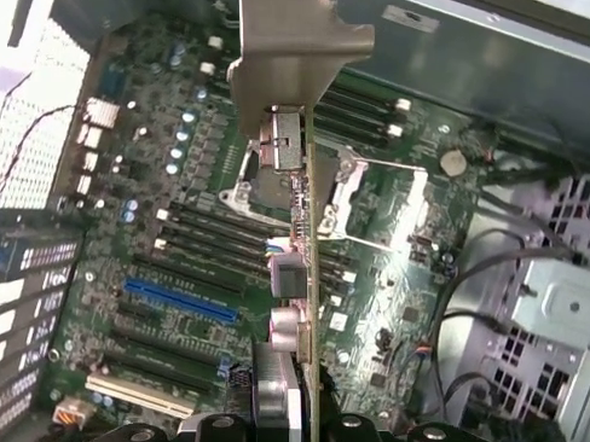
<question>Tell me the distance between the camera and the surface at (220, 7). In cm, please. No need to be exact.</question>
<answer>33 cm from the camera.</answer>
<question>Is the processor socket near (342, 198) or the metal bracket near (289, 54) the nearer one?</question>
<answer>Closer: the metal bracket</answer>
<question>Give me the range from the camera to the motherboard near (126, 226). In cm, please. No need to be exact.</question>
<answer>The depth is 36 cm.</answer>
<question>Which is further into the scene, the surface at (339, 12) or the surface at (353, 391)?</question>
<answer>The surface at (353, 391).</answer>
<question>What distance separates the surface at (588, 33) from the camera (cm)? No need to be exact.</question>
<answer>Looks like 24 cm.</answer>
